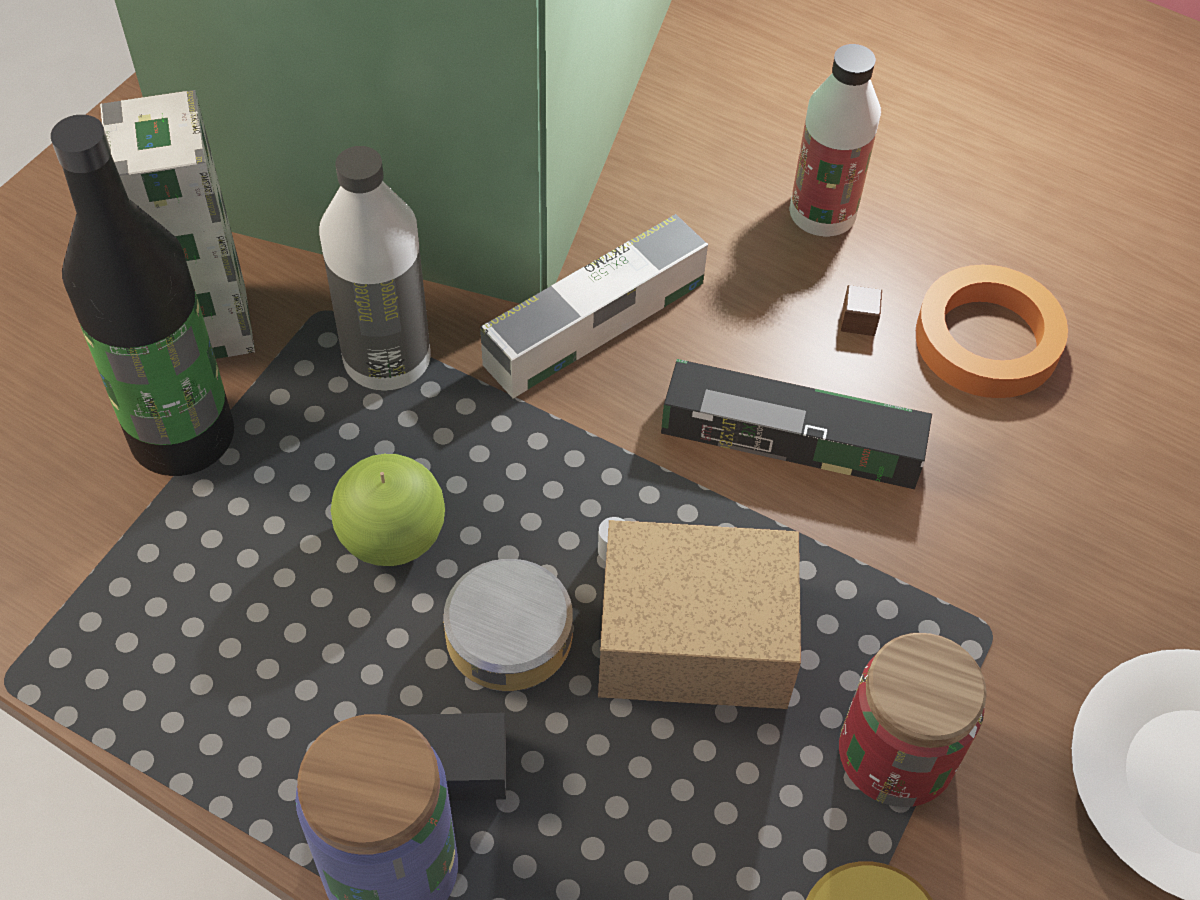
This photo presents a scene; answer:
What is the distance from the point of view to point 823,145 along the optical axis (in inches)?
46.77

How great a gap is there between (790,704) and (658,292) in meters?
0.34

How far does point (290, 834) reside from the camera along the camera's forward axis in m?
0.98

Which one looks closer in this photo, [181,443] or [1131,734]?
[1131,734]

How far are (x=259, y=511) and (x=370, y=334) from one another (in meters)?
0.15

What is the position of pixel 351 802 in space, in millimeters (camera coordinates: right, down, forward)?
(-133, 188, 836)

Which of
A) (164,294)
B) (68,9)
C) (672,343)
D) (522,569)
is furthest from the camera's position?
(68,9)

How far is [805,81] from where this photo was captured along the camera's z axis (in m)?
1.37

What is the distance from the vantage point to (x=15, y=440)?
1137 millimetres

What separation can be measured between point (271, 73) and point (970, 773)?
66.8 cm

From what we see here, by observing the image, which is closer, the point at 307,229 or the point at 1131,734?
the point at 1131,734

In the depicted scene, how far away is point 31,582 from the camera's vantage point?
107.3cm

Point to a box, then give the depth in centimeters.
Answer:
[184,203], 104.4 centimeters

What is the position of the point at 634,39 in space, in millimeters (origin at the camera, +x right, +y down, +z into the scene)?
(28, -339, 1294)

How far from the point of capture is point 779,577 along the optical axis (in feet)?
3.31

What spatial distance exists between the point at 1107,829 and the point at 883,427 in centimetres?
31.0

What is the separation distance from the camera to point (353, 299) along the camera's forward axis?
108.4 centimetres

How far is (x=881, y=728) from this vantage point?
0.93 meters
